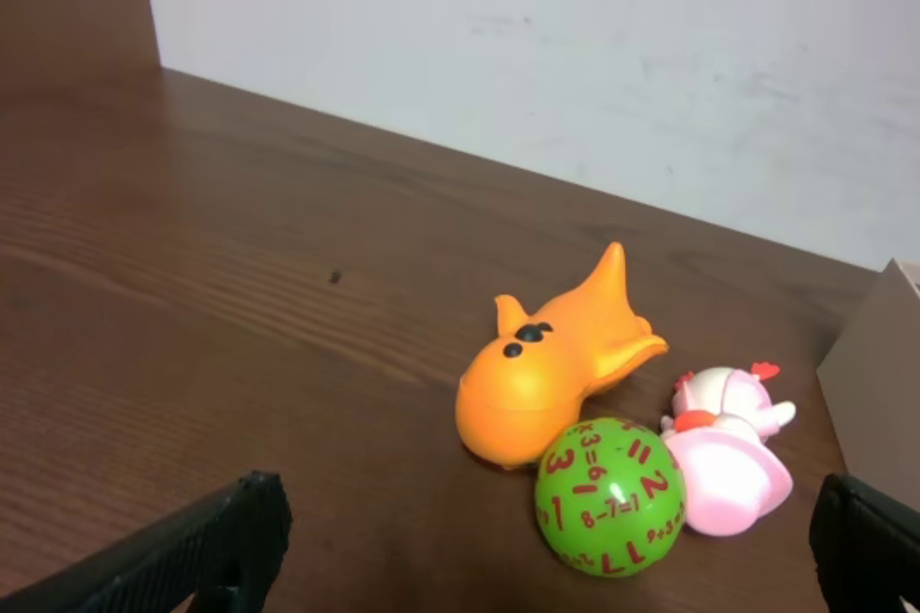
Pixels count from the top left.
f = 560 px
In the real world, how wide is the green ball in cm? Leave out the unit. Answer: 6.1
Is it the pink toy or the green ball that's farther from the camera? Answer: pink toy
